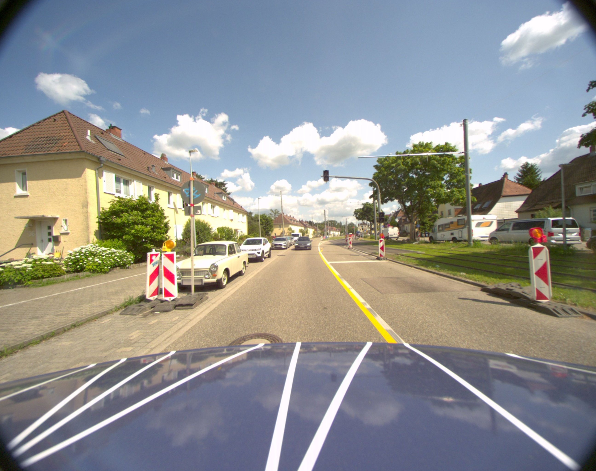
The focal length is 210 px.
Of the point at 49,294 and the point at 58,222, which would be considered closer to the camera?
the point at 49,294

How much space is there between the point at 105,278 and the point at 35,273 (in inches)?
74.0

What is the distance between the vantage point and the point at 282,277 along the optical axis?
847 cm

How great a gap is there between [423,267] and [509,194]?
37.0 meters

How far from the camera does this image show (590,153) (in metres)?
24.1

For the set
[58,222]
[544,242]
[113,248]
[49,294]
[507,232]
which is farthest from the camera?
[507,232]

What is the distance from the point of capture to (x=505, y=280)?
271 inches

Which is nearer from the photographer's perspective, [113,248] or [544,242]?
[113,248]

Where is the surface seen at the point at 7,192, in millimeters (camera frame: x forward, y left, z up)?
(11741, 16381, 2554)

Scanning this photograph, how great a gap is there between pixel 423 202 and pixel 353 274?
2920 centimetres

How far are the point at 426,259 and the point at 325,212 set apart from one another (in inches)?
2297

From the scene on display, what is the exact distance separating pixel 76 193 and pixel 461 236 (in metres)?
29.0

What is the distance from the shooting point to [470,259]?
1202 cm

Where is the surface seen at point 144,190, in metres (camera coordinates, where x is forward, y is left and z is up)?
(15.32, 11.33, 3.43)

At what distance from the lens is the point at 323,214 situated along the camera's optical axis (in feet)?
231

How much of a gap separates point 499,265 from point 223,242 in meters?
22.9

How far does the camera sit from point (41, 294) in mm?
6520

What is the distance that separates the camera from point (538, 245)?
1209 centimetres

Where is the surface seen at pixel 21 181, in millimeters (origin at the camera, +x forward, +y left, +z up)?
(11851, 15742, 3163)

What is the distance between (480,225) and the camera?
1861 centimetres

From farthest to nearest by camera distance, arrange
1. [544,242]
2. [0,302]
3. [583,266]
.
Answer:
1. [544,242]
2. [583,266]
3. [0,302]

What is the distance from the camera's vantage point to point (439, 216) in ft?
144

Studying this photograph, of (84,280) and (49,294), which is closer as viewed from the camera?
(49,294)
